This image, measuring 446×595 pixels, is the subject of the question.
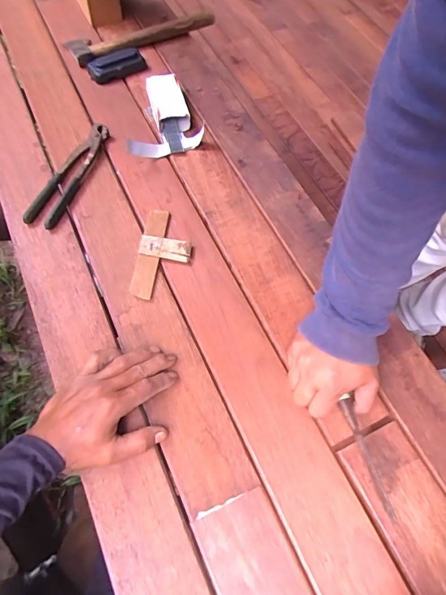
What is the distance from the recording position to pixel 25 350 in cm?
156.1

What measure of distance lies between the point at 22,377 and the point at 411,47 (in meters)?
1.617

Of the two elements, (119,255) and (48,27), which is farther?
(48,27)

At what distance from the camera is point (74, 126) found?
0.666 metres

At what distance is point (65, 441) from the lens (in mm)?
405

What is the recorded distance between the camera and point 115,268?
549mm

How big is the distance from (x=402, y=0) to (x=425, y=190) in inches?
72.86

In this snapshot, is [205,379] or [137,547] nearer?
[137,547]

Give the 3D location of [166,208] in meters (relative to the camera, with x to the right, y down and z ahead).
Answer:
(-0.089, -0.138, 0.600)

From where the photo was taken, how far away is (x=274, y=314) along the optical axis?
1.755 feet

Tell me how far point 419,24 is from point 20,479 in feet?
1.608

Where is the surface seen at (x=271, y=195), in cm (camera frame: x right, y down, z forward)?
(7.9, -16.5, 62.6)

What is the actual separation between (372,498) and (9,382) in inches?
56.71

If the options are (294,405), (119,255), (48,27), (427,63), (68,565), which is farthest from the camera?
(68,565)

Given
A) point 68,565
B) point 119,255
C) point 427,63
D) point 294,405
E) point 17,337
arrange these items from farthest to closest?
point 17,337
point 68,565
point 119,255
point 294,405
point 427,63

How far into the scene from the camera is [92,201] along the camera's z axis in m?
0.592

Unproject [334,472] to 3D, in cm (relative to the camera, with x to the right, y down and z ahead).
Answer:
(13.0, 20.4, 45.0)

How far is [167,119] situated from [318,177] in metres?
0.666

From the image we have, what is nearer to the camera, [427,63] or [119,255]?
[427,63]

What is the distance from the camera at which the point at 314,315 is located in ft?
1.558

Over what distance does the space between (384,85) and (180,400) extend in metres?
0.381

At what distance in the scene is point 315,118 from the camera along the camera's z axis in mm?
1284

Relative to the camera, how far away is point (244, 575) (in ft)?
1.304
